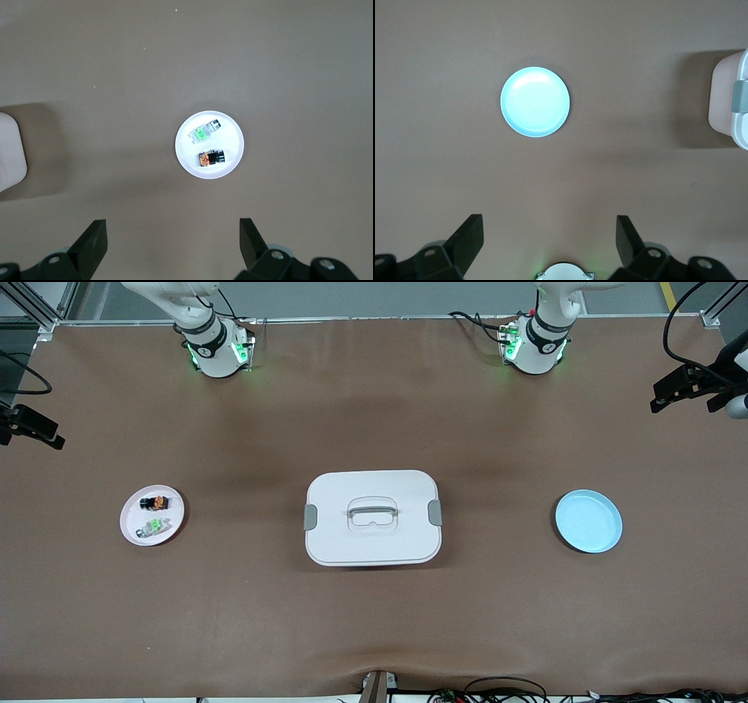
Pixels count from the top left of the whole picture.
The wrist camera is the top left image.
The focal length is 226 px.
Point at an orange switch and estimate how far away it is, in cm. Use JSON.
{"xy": [210, 158], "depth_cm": 59.8}
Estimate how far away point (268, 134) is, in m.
0.620
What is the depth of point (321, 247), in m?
0.658
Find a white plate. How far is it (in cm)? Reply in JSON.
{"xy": [231, 161], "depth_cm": 62.1}
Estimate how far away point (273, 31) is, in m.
0.590
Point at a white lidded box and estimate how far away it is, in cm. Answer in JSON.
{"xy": [10, 153], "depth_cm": 55.2}
